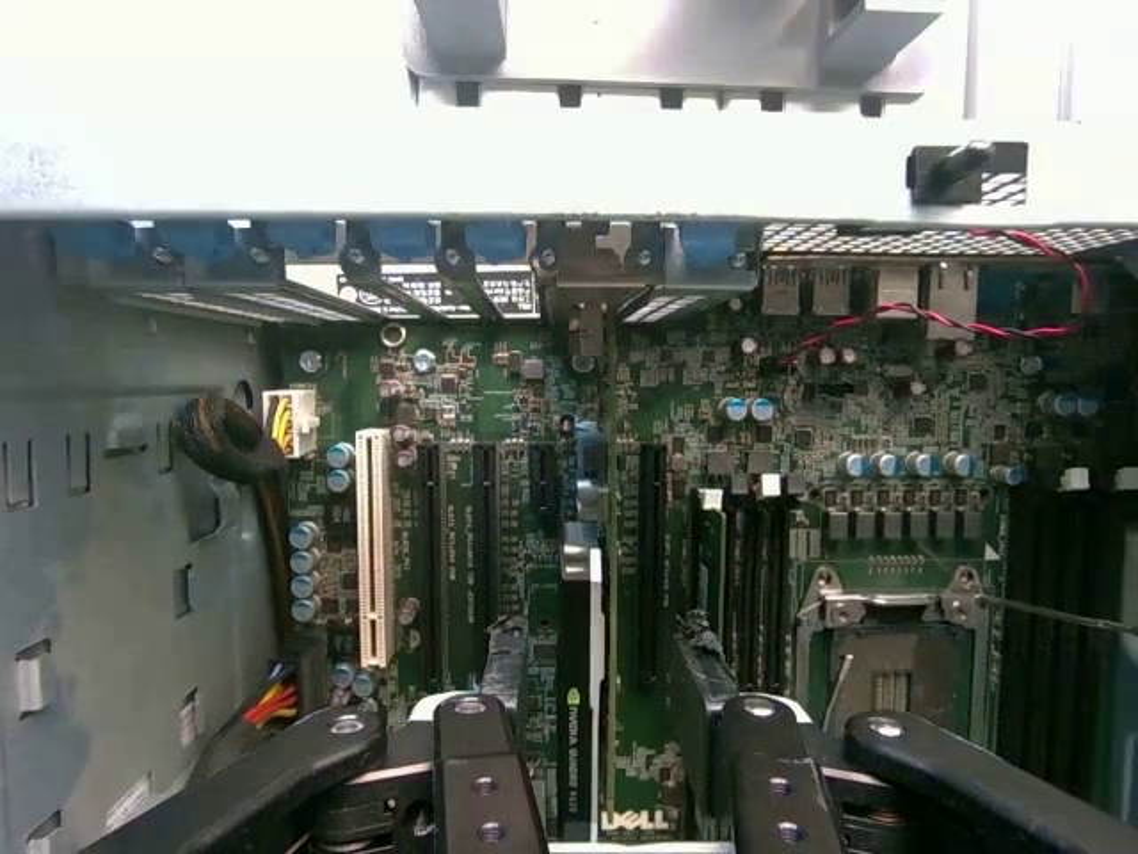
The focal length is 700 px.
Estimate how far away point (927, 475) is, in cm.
25.9
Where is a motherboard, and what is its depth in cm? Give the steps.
Pixel: (765, 490)
Endpoints: (293, 571), (1006, 537)
Span in pixels = sqrt((1006 - 293)**2 + (571 - 537)**2) = 714 px
Actual span ~ 27.0 cm
Depth = focal length * actual span / span in pixels = 700 * 27.0 / 714 = 26.5 cm
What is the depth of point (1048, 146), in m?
0.110
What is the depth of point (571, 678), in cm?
18.9
